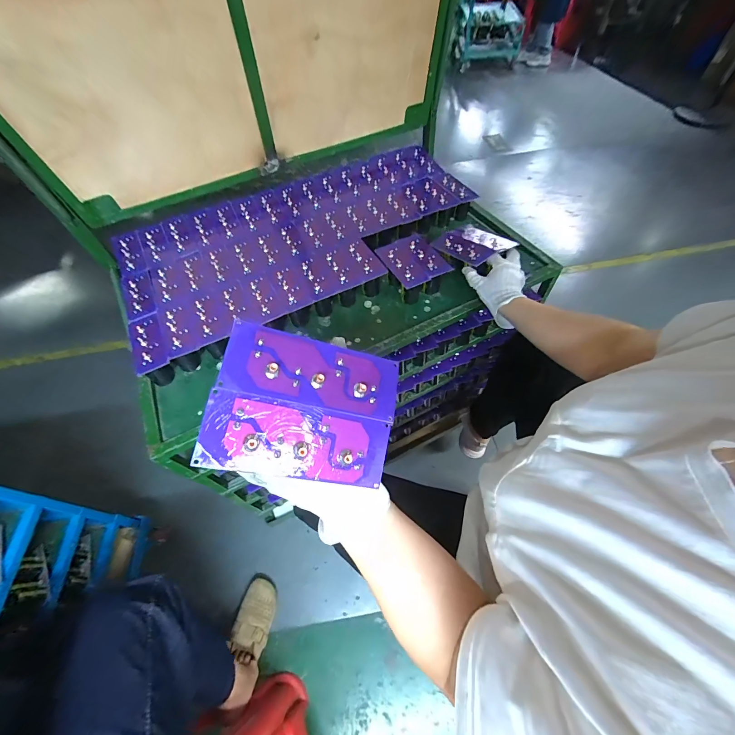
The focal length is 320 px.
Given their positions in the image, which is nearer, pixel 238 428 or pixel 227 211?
pixel 238 428

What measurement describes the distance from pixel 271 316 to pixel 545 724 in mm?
579

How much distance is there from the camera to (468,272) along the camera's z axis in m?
0.627

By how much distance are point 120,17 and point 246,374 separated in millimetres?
639

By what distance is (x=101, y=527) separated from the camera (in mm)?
922

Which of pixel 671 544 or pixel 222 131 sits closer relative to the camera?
pixel 671 544

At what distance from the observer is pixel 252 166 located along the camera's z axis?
0.747 metres

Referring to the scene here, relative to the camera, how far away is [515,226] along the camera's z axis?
6.614 feet

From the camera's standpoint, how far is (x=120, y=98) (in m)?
0.550

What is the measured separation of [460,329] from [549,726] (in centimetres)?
59.8

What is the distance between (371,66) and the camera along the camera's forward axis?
74.1 cm

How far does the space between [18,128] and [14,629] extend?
968mm

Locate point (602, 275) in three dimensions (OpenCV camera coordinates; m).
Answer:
(1.269, -0.496, 1.740)

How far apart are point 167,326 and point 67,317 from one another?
7.523ft

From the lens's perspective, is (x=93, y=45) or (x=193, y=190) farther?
(x=193, y=190)

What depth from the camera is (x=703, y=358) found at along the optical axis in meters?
0.245

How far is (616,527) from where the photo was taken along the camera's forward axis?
0.183 m

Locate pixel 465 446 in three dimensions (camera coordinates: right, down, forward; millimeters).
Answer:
(311, 251, 1022)

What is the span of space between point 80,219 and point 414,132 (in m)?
0.816

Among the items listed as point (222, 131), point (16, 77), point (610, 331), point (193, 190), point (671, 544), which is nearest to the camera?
point (671, 544)

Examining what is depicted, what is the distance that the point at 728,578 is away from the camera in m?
0.141

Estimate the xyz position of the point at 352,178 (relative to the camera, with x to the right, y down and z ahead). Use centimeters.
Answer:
(-4.0, -49.5, 84.7)

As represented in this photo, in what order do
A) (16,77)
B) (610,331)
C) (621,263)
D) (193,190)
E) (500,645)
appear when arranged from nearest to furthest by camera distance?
(500,645) → (610,331) → (16,77) → (193,190) → (621,263)
